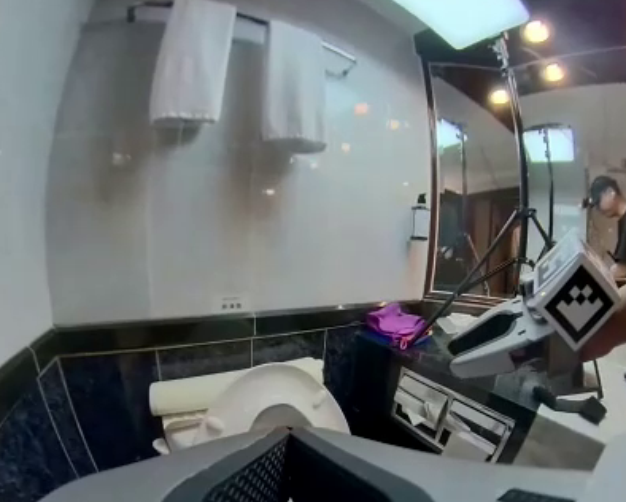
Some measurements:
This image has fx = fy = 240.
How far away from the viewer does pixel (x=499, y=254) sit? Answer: 36.9 inches.
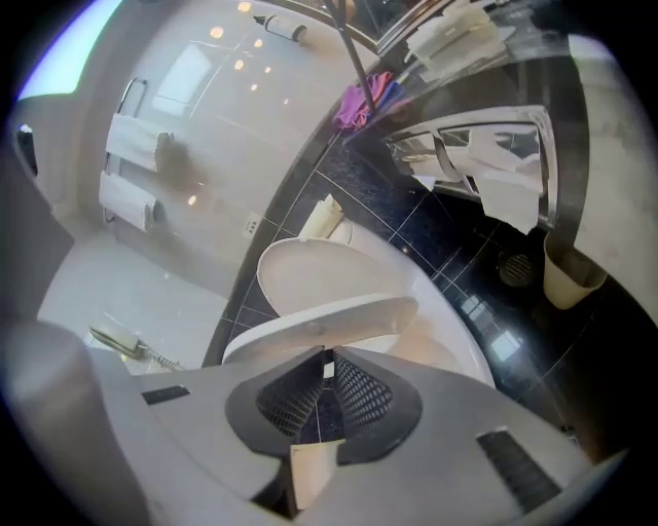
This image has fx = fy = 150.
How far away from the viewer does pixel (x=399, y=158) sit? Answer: 11.3 inches.
